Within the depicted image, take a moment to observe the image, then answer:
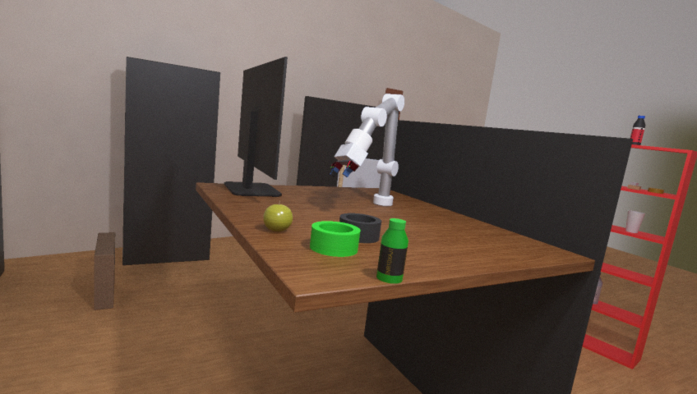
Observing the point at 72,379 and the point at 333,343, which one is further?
the point at 333,343

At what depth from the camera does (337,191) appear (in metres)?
1.62

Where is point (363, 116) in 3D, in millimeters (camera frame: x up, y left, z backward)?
(246, -46, -1205)

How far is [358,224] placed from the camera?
935 mm

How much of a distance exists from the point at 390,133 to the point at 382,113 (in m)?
0.19

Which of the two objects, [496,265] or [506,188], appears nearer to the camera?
[496,265]

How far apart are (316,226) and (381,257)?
198 mm

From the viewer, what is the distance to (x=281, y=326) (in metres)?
2.02

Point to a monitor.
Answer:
[260,126]

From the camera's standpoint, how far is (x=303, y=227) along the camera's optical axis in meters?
1.02

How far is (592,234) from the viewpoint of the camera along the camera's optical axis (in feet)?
3.44

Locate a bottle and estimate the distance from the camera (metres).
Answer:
(393,253), 0.706 metres

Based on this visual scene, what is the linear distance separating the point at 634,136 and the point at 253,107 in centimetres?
188.3

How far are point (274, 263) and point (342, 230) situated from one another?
20.9cm

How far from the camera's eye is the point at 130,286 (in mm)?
2243

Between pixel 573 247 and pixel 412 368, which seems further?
pixel 412 368

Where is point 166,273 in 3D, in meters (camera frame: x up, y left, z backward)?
(-0.480, 1.137, -2.473)

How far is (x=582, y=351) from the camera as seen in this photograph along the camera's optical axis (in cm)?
212.7

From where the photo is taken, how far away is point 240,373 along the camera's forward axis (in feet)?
5.30
